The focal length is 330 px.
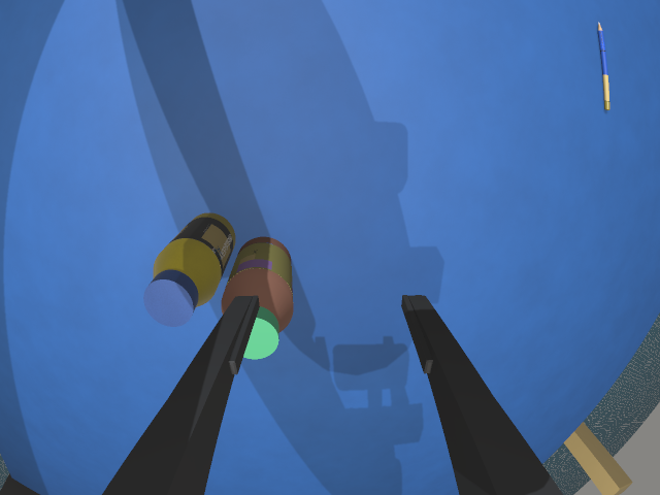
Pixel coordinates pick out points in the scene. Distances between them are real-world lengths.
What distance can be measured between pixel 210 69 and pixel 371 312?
0.863ft

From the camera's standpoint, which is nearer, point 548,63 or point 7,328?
point 548,63

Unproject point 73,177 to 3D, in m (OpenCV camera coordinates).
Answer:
(-0.235, -0.064, 0.236)

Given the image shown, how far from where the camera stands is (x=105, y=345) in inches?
11.69

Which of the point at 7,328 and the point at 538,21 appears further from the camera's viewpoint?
the point at 7,328

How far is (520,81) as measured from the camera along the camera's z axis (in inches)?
10.07

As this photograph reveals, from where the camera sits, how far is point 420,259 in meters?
0.305

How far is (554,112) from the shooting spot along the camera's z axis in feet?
0.884

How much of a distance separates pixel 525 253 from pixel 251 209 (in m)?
0.287

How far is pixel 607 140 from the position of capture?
0.287 meters

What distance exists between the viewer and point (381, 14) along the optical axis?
22.5 centimetres

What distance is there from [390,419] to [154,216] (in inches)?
14.08

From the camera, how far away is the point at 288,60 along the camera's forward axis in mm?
232

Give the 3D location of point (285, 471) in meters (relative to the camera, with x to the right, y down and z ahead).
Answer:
(-0.065, 0.323, 0.399)

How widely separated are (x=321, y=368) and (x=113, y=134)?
30.4 centimetres

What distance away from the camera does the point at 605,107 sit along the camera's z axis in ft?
0.878

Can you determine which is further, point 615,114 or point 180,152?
point 615,114
